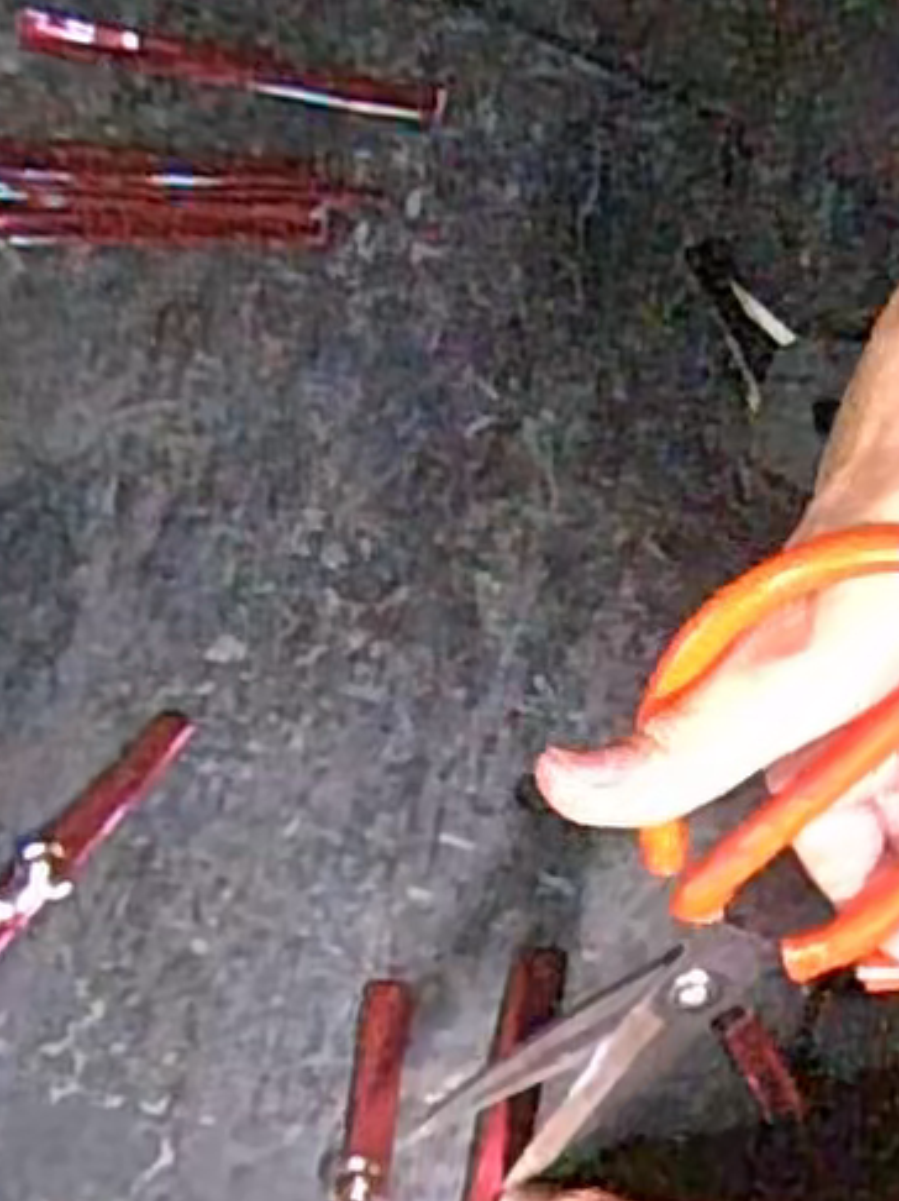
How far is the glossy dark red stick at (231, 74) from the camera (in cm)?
56.9
